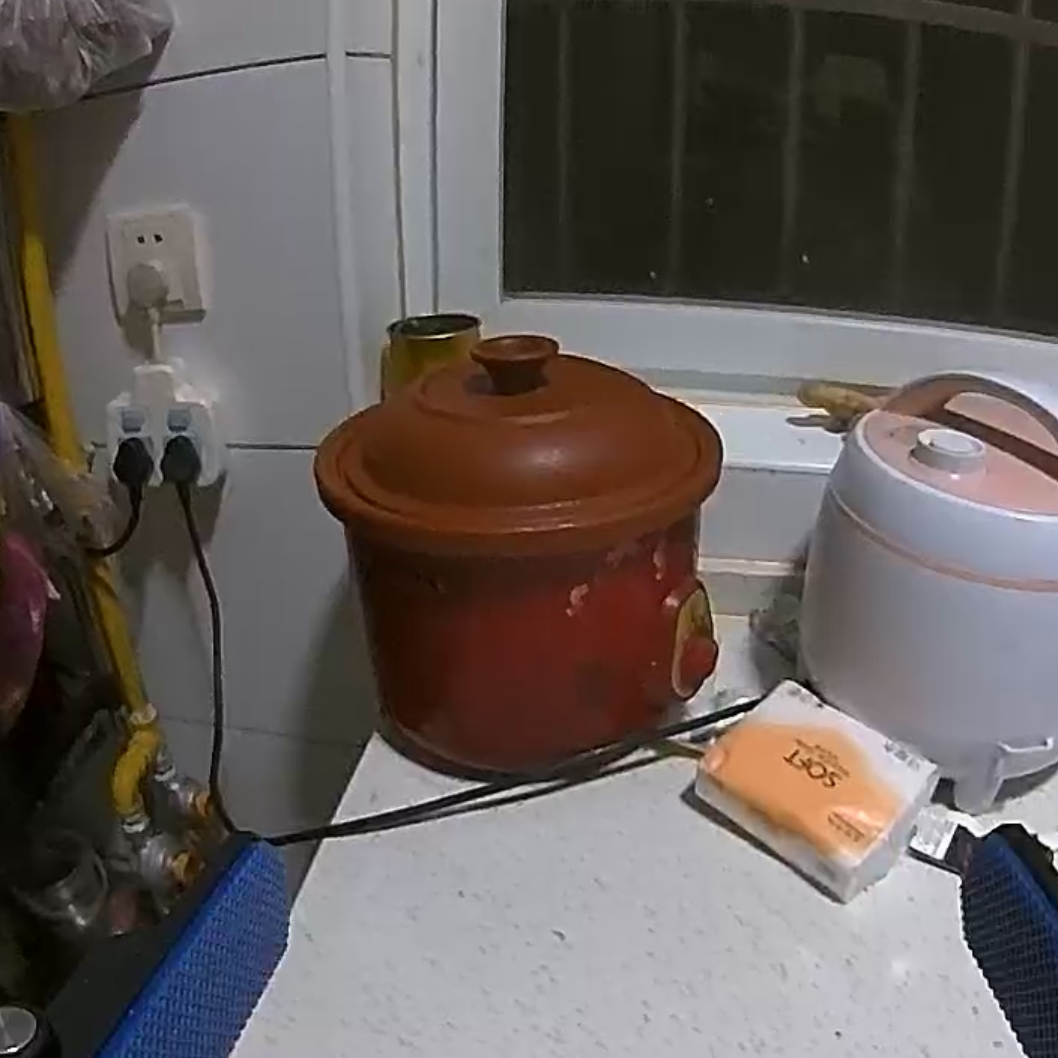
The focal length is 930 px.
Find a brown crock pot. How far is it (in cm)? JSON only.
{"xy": [519, 499], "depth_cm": 45.0}
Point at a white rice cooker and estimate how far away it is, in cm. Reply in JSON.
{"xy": [979, 561], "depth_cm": 44.5}
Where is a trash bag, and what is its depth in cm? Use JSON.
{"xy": [42, 5], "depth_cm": 40.6}
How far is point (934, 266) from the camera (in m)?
0.848
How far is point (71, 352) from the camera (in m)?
0.641
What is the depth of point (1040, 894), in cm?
9.1
